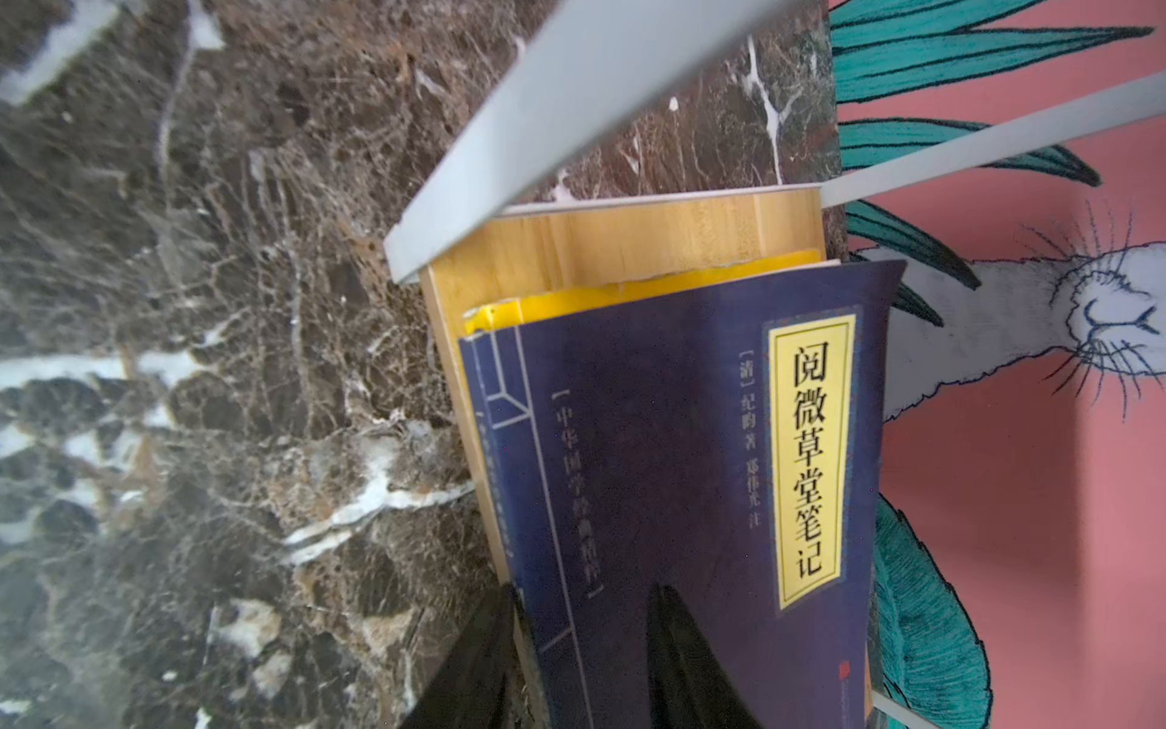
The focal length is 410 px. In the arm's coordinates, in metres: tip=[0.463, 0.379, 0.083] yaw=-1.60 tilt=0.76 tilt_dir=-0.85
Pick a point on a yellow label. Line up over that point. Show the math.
Yellow label: pixel (811, 347)
Where the gripper would land: (570, 610)
Offset right in the picture ≈ 0.075 m
Offset up in the picture ≈ 0.059 m
Picture right, in the arm's axes = (cos(yaw), sin(yaw)) = (cos(-1.60), sin(-1.60)) = (-0.029, -1.000)
Picture up, in the arm's axes = (-sin(yaw), cos(yaw)) = (1.000, -0.029)
Move = offset right · picture right + offset up · picture up = 0.075 · (-0.029, -1.000) + 0.059 · (1.000, -0.029) = (0.057, -0.077) m
New position = tip + move = (0.463, 0.379) + (0.057, -0.077) = (0.520, 0.302) m
Length of the move = √(0.057² + (-0.077)²) = 0.096 m
Lined up before the move (within 0.02 m)? 0.096 ≥ 0.02, so no
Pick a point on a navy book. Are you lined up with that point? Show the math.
Navy book: pixel (682, 418)
Where the gripper would land: (570, 610)
Offset right in the picture ≈ 0.031 m
Offset up in the picture ≈ 0.041 m
Picture right, in the arm's axes = (cos(yaw), sin(yaw)) = (cos(-1.60), sin(-1.60)) = (-0.029, -1.000)
Picture up, in the arm's axes = (-sin(yaw), cos(yaw)) = (1.000, -0.029)
Move = offset right · picture right + offset up · picture up = 0.031 · (-0.029, -1.000) + 0.041 · (1.000, -0.029) = (0.040, -0.032) m
New position = tip + move = (0.463, 0.379) + (0.040, -0.032) = (0.503, 0.347) m
Length of the move = √(0.040² + (-0.032)²) = 0.051 m
Lined up (within 0.02 m)? 0.051 ≥ 0.02, so no
